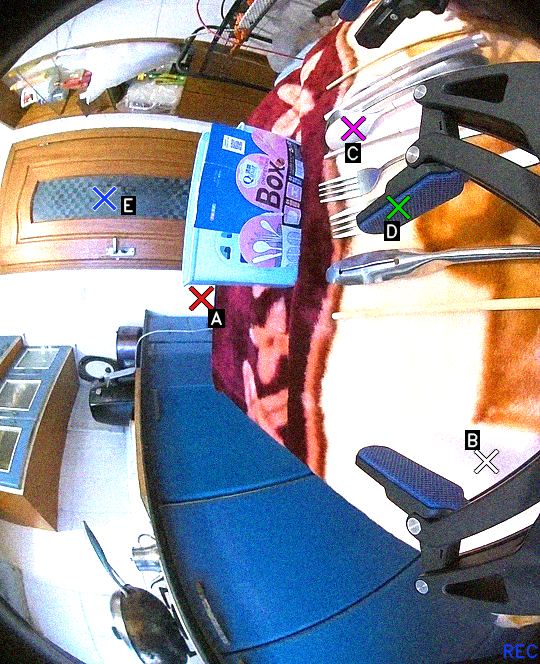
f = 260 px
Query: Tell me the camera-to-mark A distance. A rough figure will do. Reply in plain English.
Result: 156 cm from the camera.
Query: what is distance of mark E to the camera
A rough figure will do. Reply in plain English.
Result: The camera is 101 cm from mark E.
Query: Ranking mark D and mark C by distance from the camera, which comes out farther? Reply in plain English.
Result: That would be mark C.
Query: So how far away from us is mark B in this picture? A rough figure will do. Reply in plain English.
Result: Somewhere near 9 cm.
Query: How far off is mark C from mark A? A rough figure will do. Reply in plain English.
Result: Straight line: 153 cm.
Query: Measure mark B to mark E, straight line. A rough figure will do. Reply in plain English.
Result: It's about 167 cm.
